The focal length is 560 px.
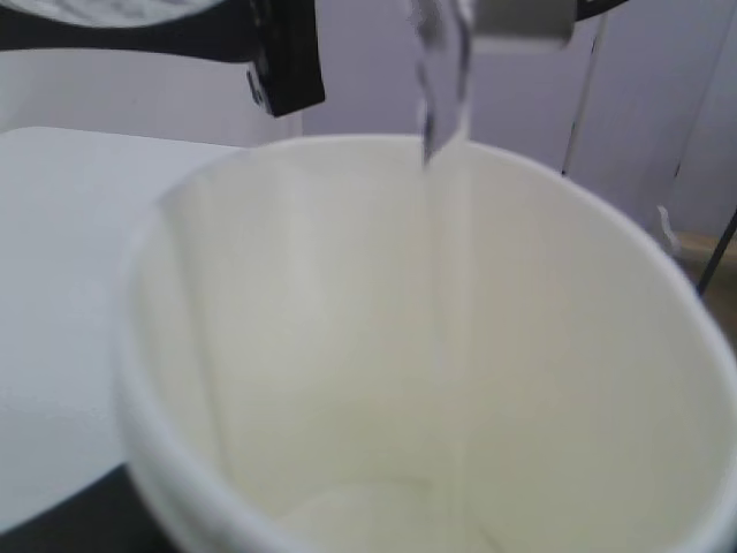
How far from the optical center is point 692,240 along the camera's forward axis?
2055 millimetres

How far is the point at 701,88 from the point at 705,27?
184mm

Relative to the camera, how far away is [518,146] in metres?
1.810

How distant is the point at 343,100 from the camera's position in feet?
5.529

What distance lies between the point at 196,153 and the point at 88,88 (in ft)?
0.883

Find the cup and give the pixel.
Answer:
[289,381]

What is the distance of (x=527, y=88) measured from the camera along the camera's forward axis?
1.698 m

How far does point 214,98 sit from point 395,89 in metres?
0.708

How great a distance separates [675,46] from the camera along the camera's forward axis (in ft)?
5.426

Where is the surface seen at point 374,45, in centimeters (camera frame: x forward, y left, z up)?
(159.9, -1.7, 59.7)

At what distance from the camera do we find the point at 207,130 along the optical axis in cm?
109.9

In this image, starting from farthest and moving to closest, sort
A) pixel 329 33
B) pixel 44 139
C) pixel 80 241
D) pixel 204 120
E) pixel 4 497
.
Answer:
1. pixel 329 33
2. pixel 204 120
3. pixel 44 139
4. pixel 80 241
5. pixel 4 497

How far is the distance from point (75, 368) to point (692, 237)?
7.181 ft

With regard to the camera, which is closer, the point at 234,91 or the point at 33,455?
the point at 33,455

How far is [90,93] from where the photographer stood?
2.447ft

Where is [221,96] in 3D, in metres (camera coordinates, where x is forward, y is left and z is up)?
(1.134, 0.293, 0.322)

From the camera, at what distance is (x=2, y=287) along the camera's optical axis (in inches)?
14.64

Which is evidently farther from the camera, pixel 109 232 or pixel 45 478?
pixel 109 232
